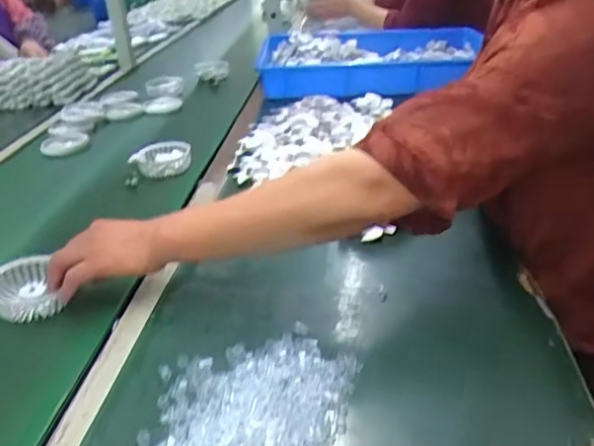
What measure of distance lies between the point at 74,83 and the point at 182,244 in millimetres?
919

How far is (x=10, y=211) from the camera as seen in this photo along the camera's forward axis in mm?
912

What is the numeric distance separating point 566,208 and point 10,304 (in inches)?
23.11

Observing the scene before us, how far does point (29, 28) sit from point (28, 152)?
0.884 m

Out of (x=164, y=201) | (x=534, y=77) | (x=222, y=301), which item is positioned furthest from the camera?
(x=164, y=201)

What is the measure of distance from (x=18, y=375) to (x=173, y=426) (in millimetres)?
392

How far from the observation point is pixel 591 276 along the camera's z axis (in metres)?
0.616

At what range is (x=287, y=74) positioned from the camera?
1.190 metres

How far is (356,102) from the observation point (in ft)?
3.705

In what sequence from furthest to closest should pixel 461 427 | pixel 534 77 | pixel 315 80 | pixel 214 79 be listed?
pixel 214 79 → pixel 315 80 → pixel 461 427 → pixel 534 77

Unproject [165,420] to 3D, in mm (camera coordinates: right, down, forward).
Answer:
(-109, 163, 457)

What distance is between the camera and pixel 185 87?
1.384 meters

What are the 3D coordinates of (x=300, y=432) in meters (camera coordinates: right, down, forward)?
(0.003, 0.162, 0.429)

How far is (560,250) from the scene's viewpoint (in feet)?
1.958

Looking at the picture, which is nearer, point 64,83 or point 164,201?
point 164,201

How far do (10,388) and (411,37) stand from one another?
3.893 feet

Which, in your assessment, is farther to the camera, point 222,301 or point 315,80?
point 315,80

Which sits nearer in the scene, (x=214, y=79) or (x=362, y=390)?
(x=362, y=390)

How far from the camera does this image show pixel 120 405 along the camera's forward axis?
0.476 meters

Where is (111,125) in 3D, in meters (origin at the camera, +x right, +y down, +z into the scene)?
(-0.383, -0.201, 1.148)

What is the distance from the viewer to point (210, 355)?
1.714 feet

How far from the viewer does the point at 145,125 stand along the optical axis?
117.2 centimetres

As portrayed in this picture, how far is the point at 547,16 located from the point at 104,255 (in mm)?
482
